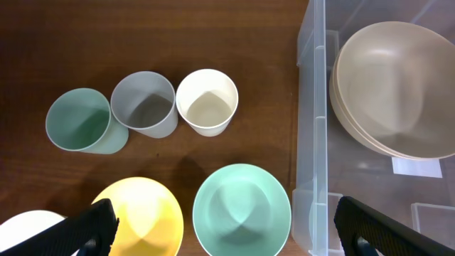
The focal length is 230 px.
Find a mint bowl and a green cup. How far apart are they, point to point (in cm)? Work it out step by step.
Mint bowl: at (242, 209), depth ≈ 32.5 cm
Green cup: at (78, 121), depth ≈ 31.4 cm
Gap in the image plane ≈ 25.6 cm
Depth gap = 32.5 - 31.4 = 1.1 cm
Straight-line distance = √(gap in the image plane² + depth gap²) = √(25.6² + 1.1²) = 25.6 cm
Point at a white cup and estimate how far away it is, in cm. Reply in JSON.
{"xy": [206, 102], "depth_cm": 35.8}
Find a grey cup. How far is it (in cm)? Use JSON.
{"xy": [146, 103], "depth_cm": 34.5}
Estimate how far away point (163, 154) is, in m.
0.345
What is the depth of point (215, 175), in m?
0.297
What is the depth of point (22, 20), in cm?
41.1
